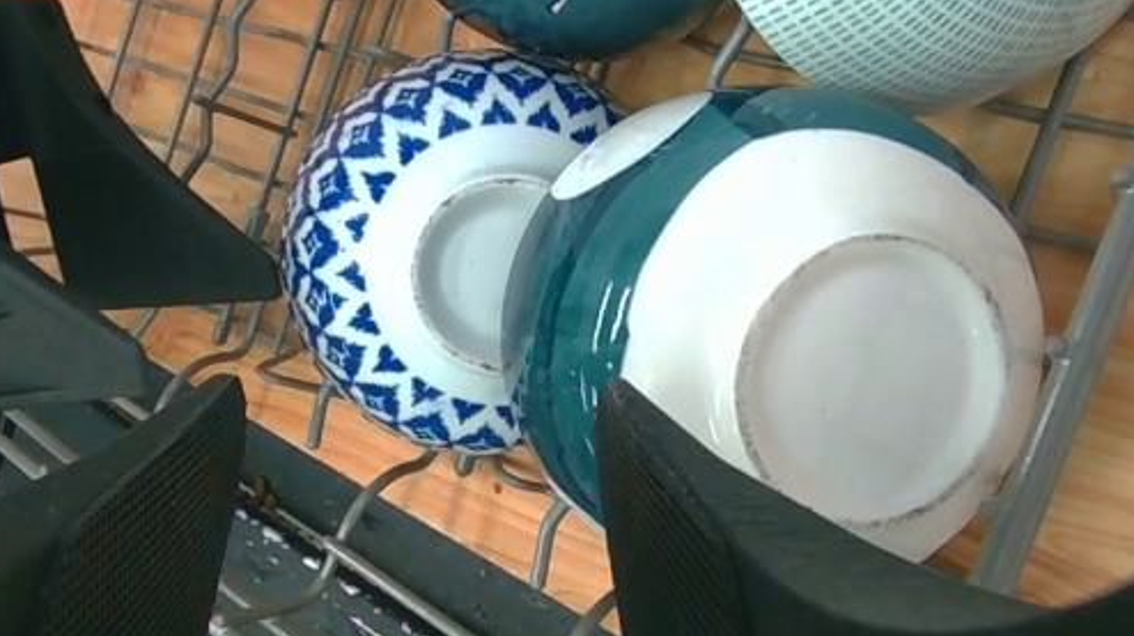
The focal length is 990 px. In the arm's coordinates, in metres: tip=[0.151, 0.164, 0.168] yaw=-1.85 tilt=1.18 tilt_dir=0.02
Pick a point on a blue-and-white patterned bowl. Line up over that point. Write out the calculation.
Blue-and-white patterned bowl: pixel (441, 152)
Spot straight below the gripper: (768, 435)
Offset right in the image ~ -0.044 m
Offset up in the image ~ 0.065 m
Image right, in the arm's axes = (cos(yaw), sin(yaw)) = (cos(-1.85), sin(-1.85)) = (-0.276, -0.961)
Image up, in the arm's axes = (-sin(yaw), cos(yaw)) = (0.961, -0.276)
Move = offset right * image right + offset up * image up = -0.044 * (-0.276, -0.961) + 0.065 * (0.961, -0.276) = (0.075, 0.024) m
New position = tip + move = (0.151, 0.164) + (0.075, 0.024) = (0.226, 0.188) m
Distance to move = sqrt(0.075**2 + 0.024**2) = 0.079 m
Lined up before the move (within 0.02 m)? 0.079 >= 0.02, so no
